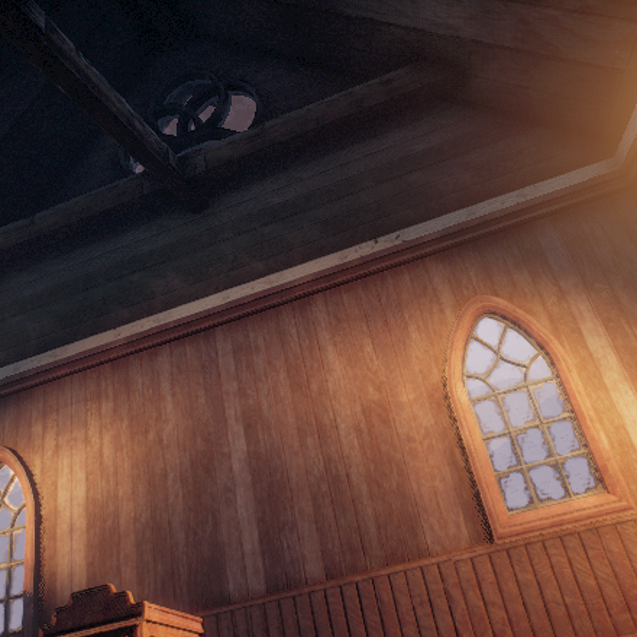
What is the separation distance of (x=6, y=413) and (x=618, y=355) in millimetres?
7149

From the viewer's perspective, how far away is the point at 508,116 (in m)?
5.35

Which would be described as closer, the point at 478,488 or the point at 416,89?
the point at 478,488

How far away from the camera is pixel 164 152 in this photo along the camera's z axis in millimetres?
5584

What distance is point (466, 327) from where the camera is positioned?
15.3ft

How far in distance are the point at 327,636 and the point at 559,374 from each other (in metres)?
3.19

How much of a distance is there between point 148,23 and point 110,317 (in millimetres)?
4713

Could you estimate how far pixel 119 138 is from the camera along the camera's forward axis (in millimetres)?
5032

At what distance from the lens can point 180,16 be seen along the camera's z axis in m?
7.31

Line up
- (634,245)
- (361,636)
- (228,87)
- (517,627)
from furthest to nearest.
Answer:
(228,87) > (634,245) > (361,636) > (517,627)

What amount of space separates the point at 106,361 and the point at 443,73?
5.30 metres

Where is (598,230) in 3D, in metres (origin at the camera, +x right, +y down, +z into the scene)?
(2.91, -0.91, 4.59)

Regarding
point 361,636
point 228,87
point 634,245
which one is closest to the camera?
point 361,636

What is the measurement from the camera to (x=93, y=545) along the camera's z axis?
5255 mm

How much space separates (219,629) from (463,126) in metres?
6.04

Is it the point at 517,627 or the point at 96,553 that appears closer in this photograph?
the point at 517,627

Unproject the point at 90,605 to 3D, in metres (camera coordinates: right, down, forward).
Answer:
(-1.30, 1.65, 2.79)

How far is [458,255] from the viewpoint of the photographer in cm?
499

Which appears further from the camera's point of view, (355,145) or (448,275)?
(355,145)

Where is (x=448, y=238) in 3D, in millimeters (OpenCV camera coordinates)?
(1447, -893, 5030)

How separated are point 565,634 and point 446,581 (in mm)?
978

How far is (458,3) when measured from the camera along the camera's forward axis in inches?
174

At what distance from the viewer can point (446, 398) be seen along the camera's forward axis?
179 inches
